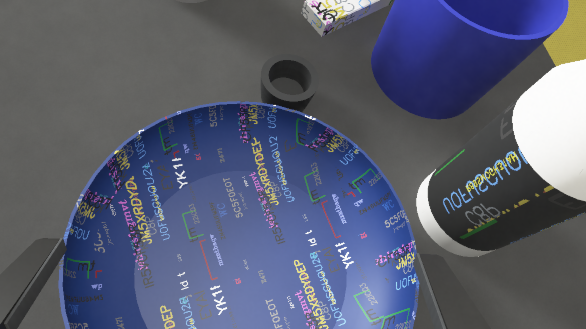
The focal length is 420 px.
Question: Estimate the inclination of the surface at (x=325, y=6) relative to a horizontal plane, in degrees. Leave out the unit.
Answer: 0

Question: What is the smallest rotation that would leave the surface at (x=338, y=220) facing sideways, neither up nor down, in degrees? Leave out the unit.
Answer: 58

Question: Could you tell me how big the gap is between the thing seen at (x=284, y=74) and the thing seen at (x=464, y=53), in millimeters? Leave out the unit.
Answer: 51

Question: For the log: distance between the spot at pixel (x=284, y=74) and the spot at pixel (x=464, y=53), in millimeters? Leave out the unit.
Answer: 110

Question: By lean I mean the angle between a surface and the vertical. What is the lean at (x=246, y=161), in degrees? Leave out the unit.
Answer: 57

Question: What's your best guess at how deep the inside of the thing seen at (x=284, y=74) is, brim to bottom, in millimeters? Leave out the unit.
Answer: 16

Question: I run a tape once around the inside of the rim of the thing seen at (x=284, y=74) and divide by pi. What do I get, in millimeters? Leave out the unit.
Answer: 27

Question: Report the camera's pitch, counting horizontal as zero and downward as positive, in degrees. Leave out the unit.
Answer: 62

